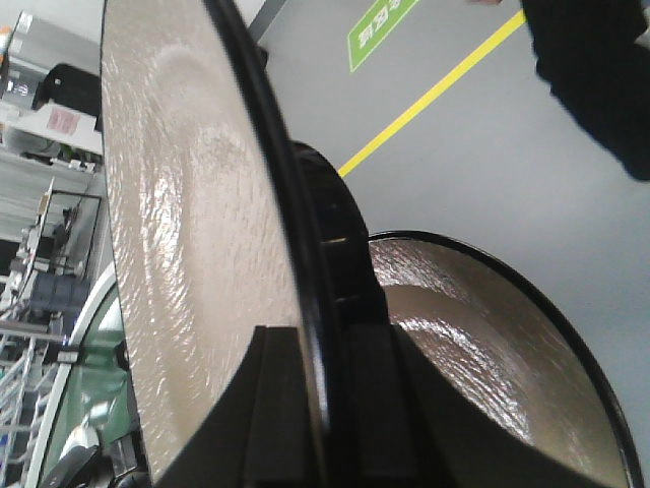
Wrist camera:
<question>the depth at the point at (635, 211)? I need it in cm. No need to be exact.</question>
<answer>114 centimeters.</answer>
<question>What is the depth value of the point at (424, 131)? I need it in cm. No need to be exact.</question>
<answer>180 centimeters.</answer>
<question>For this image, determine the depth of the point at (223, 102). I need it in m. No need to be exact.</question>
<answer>0.16 meters.</answer>
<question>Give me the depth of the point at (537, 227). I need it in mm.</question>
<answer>1343 millimeters.</answer>
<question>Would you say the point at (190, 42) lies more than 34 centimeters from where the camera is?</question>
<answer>No.</answer>
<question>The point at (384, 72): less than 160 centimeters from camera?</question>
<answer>No.</answer>
